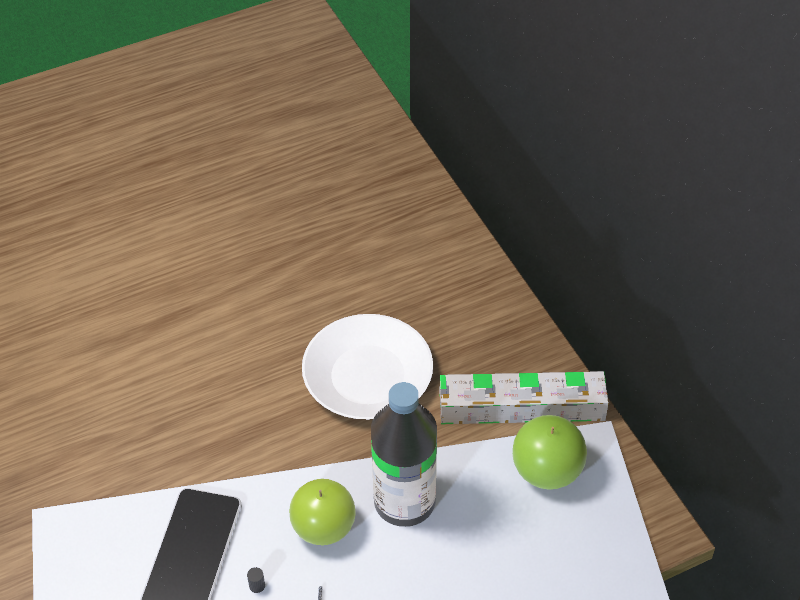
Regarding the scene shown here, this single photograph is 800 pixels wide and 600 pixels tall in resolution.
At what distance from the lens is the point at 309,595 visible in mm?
1500

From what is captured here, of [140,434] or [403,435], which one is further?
[140,434]

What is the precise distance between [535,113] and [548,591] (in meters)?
0.734

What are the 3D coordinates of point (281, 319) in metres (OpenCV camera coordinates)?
(-0.144, 0.024, 1.739)

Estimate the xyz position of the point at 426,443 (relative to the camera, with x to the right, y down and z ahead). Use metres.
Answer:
(0.027, 0.145, 1.448)

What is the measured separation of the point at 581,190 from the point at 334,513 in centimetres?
64.5

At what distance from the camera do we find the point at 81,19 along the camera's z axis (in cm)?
328.4

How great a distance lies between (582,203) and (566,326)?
268 mm

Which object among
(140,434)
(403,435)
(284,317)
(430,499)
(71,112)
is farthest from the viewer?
(71,112)

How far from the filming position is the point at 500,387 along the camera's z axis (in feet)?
5.333

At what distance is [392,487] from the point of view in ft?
4.902

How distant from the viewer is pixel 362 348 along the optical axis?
5.592ft

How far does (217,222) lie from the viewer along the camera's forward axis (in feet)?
6.039

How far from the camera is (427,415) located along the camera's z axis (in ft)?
4.770

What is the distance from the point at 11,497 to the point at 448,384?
503 millimetres

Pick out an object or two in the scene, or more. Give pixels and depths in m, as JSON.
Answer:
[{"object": "box", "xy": [522, 397], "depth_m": 1.617}, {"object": "bottle", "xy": [404, 458], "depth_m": 1.447}]

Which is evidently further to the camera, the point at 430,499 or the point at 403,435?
the point at 430,499

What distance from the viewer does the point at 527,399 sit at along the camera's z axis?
5.298 feet
